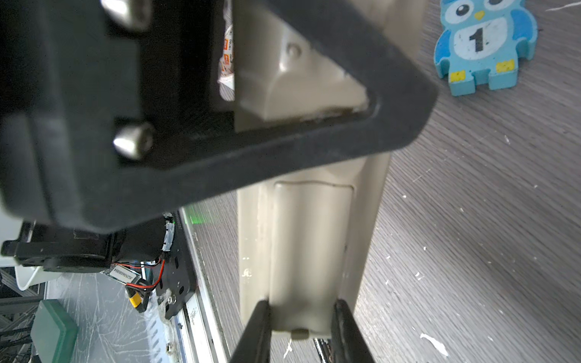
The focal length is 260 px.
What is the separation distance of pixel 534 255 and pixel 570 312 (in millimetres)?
27

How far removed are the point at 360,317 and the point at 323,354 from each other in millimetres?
37

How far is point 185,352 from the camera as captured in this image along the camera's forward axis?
30.7cm

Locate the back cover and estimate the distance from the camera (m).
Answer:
(311, 244), 0.082 m

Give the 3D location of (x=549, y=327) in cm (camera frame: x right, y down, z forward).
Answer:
(13.5, 7.1, 13.1)

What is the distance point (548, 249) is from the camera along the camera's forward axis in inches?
5.33

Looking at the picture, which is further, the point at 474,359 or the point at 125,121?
the point at 474,359

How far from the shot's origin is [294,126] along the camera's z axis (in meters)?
0.06

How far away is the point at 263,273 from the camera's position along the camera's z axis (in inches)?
3.55

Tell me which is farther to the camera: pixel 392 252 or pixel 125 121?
pixel 392 252

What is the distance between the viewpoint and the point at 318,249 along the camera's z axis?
8.3 centimetres

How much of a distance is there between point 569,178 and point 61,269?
0.42 metres

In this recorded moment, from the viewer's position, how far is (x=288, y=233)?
8.0 centimetres

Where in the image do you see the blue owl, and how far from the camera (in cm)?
(484, 34), 15.7 cm

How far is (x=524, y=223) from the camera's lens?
14.3cm

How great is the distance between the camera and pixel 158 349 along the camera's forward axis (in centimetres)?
33.6

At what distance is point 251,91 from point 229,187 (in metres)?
0.02

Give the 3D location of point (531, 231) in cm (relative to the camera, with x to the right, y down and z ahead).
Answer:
(13.7, 2.6, 14.1)

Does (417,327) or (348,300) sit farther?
(417,327)
